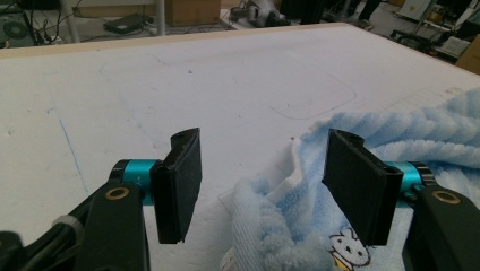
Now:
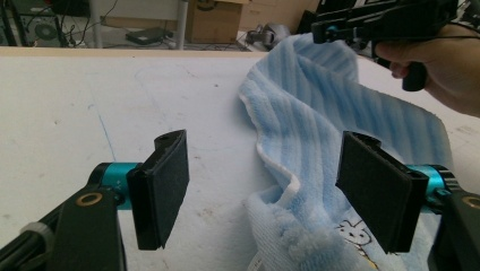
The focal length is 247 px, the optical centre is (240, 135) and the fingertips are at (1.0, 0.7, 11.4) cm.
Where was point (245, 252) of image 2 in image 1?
[221, 252]
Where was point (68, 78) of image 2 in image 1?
[25, 81]
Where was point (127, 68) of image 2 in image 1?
[91, 63]
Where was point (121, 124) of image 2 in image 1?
[85, 127]
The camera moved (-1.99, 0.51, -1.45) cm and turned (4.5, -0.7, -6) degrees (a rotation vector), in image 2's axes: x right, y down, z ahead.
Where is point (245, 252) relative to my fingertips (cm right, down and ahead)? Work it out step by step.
In image 1: (221, 252)
Lens distortion: small
Corrected for the turn = (221, 252) rotated by (-4.5, 0.7, 6) degrees = (210, 274)
Shift in x = 210 − 245 = -35 px
Pixels from centre = 210 − 240 = -30 px
Depth = (focal length × move right − pixels from centre × move ahead) ÷ shift = (247 × (-1.99) − (-30) × (-1.45)) ÷ (-35) = (-491.53 − 43.5) ÷ (-35) = -535.03 ÷ (-35) = 15.3 cm
Right of the camera = (x − centre x) × depth ÷ focal length = (245 − 240) × 15.3 ÷ 247 = 0.3 cm
Down from the camera = (y − centre y) × depth ÷ focal length = (252 − 135) × 15.3 ÷ 247 = 7.2 cm
Offset = (right, down, depth) − fingertips = (0.3, 7.2, 15.3) − (1.0, 0.7, 11.4) = (-0.7, 6.5, 3.9) cm
Between the fingers? no
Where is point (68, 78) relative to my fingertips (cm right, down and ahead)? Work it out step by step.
In image 1: (25, 81)
Lens distortion: small
Corrected for the turn = (25, 81) rotated by (-4.5, 0.7, 6) degrees = (39, 80)
Shift in x = 39 − 68 = -29 px
Pixels from centre = 39 − 240 = -201 px
Depth = (focal length × move right − pixels from centre × move ahead) ÷ shift = (247 × (-1.99) − (-201) × (-1.45)) ÷ (-29) = (-491.53 − 291.45) ÷ (-29) = -782.98 ÷ (-29) = 27.0 cm
Right of the camera ≈ -19.0 cm
Down from the camera ≈ -6.3 cm
Offset = (right, down, depth) − fingertips = (-19.0, -6.3, 27.0) − (1.0, 0.7, 11.4) = (-20.0, -7.0, 15.6) cm
Between the fingers? no
